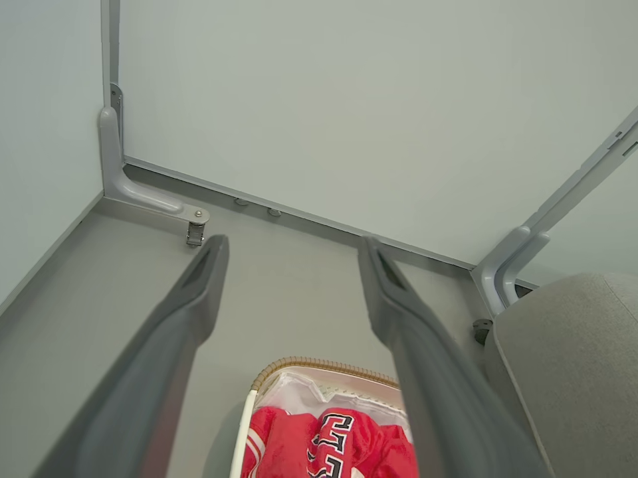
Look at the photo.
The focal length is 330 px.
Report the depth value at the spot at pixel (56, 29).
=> Approximately 32.9 cm.
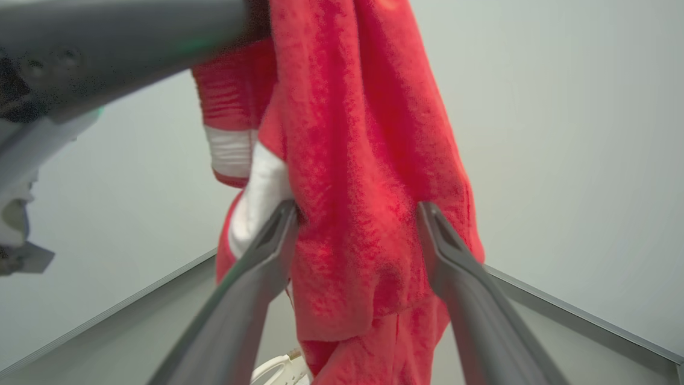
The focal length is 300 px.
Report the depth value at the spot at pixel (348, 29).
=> Approximately 8.5 cm.
